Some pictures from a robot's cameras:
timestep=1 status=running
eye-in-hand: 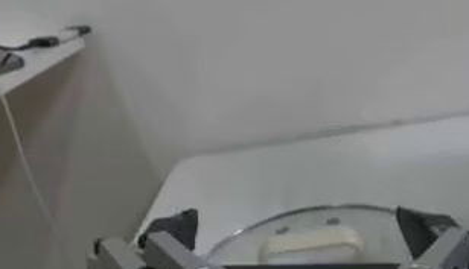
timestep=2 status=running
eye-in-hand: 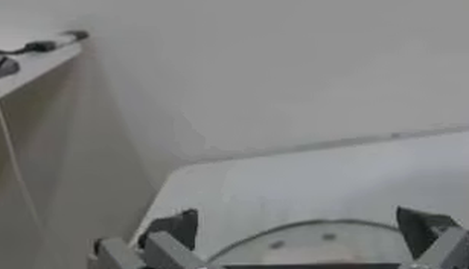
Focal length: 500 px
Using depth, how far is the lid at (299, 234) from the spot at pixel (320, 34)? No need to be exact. Straight line: 28 centimetres.
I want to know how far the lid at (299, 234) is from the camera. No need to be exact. It's 53 centimetres away.
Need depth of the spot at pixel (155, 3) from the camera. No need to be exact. Its depth is about 69 centimetres.
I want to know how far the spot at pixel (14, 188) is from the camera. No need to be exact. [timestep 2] The spot at pixel (14, 188) sits about 84 centimetres away.
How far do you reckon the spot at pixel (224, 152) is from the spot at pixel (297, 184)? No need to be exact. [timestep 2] roughly 15 centimetres
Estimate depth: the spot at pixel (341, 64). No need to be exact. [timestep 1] Roughly 69 centimetres from the viewpoint.
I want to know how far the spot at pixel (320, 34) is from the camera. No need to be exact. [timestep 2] I'd say 66 centimetres.
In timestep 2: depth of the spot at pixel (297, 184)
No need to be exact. Estimated at 64 centimetres.
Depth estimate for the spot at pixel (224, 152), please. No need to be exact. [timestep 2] Looks like 75 centimetres.
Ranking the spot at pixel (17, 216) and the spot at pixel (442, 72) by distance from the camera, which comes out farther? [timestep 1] The spot at pixel (17, 216) is more distant.
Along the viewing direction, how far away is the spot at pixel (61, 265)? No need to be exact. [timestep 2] 87 centimetres, roughly.
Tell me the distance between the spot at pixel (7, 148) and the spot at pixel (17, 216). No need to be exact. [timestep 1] approx 12 centimetres
